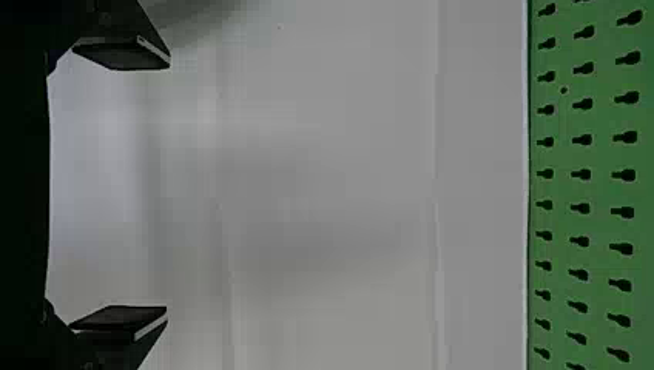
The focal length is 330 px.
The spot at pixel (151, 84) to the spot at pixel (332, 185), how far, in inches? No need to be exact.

Around 8in.

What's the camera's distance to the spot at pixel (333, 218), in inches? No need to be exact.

Around 15in.

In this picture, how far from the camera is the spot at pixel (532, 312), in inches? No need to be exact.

Around 22in.

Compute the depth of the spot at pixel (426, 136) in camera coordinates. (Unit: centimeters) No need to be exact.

Around 44cm.

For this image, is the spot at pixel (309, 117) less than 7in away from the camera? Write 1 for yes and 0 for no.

0

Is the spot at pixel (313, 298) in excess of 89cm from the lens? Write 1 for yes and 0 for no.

0

